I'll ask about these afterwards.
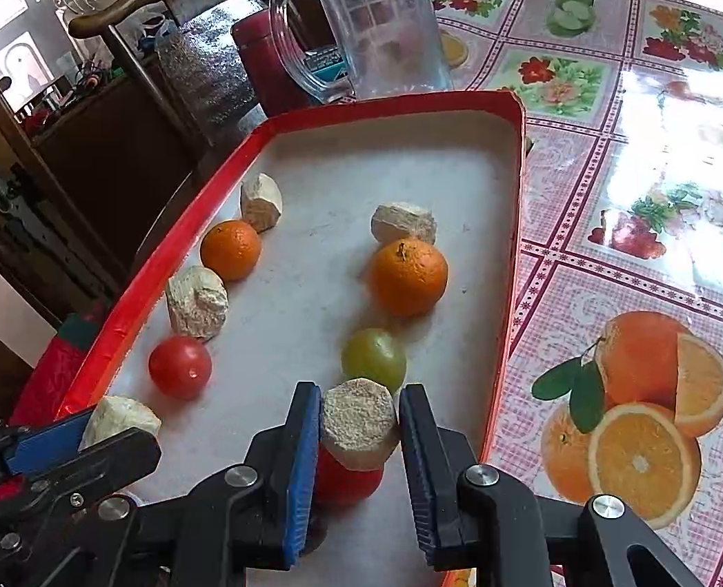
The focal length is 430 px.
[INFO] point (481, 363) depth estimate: 0.166 m
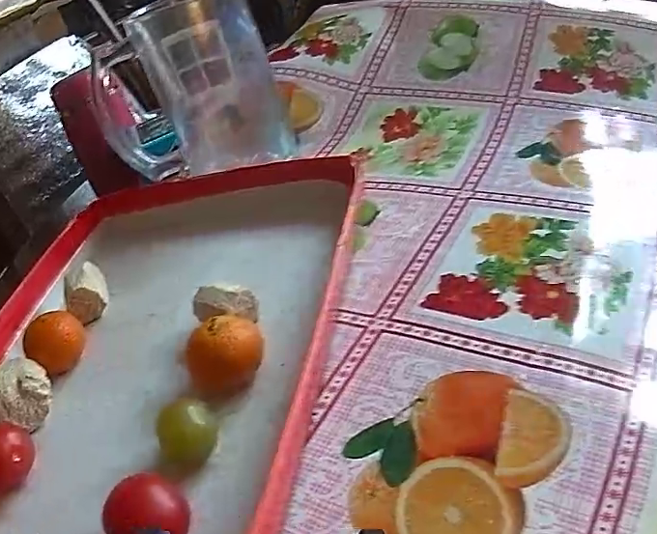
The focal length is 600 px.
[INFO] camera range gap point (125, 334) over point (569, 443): 0.117 m
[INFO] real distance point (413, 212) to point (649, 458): 0.205 m
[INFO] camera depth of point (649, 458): 0.189 m
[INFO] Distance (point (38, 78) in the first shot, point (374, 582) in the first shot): 5.264 m
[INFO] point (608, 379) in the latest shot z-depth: 0.223 m
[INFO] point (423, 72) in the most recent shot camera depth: 0.481 m
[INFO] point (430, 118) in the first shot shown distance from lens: 0.283 m
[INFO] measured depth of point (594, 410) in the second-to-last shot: 0.140 m
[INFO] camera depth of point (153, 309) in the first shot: 0.240 m
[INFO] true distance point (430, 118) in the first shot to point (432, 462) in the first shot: 0.257 m
